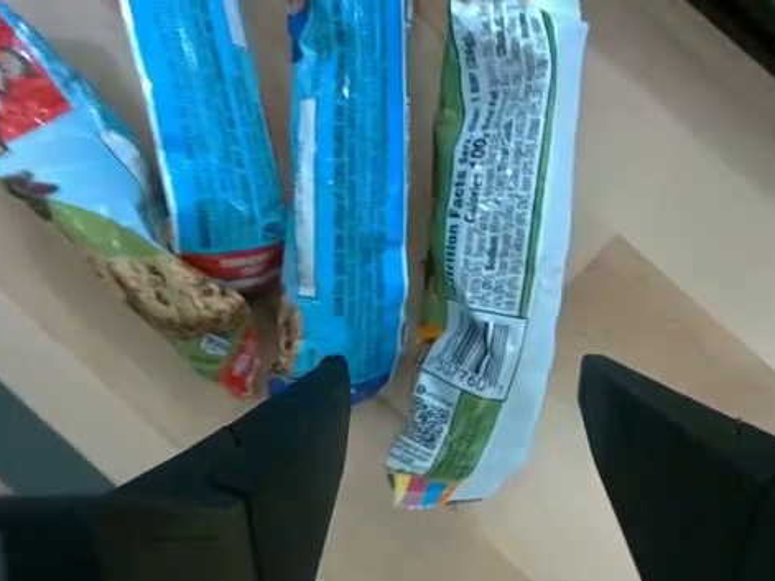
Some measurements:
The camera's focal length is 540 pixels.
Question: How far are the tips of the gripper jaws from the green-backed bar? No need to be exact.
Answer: ~4 centimeters.

